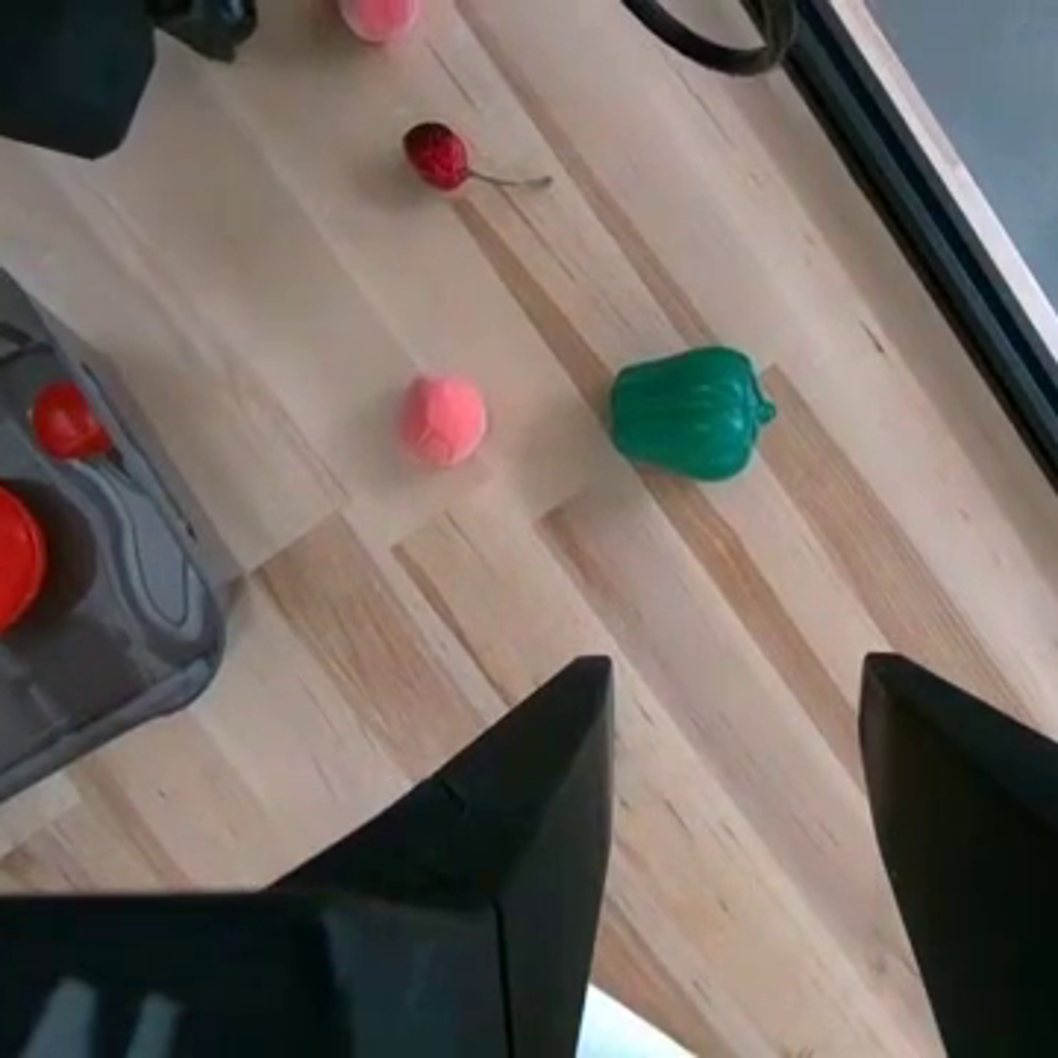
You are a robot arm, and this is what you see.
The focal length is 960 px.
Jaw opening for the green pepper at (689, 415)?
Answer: Somewhere near 5.7 cm.
